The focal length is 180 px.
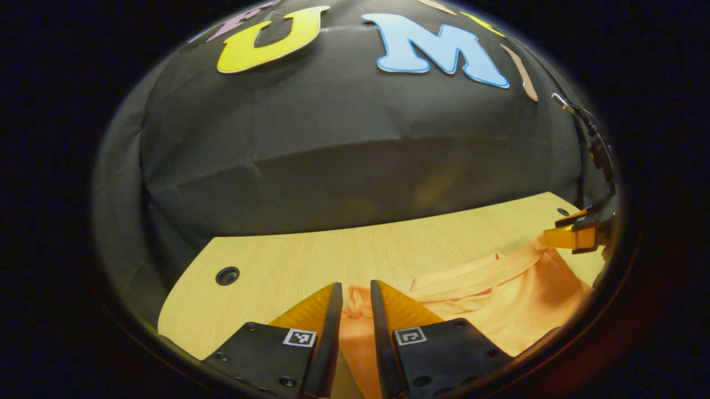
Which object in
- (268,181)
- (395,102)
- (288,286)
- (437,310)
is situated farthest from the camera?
(268,181)

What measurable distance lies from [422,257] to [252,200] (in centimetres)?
36.6

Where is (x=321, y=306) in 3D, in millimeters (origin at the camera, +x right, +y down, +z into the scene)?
(-21, 74, 95)

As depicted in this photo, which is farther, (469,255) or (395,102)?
(395,102)

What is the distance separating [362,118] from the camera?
0.954ft

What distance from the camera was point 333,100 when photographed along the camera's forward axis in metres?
0.277

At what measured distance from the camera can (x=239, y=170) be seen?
326mm

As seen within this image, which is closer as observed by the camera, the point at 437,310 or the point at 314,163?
the point at 437,310

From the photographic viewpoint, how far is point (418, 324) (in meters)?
0.069

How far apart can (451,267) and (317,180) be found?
29.2 centimetres

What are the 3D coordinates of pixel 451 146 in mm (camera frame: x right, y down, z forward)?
(198, -135, 307)

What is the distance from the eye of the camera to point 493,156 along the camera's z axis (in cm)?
30.9

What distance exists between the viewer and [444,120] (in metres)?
0.285

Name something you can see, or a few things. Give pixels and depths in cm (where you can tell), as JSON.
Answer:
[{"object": "orange shirt", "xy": [500, 287]}, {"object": "wooden table", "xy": [289, 260], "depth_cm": 28.1}]

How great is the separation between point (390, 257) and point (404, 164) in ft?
0.642

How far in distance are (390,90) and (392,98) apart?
0.021 metres

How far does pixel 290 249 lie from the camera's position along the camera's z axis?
1.015ft

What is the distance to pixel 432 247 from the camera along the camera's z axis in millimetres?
268
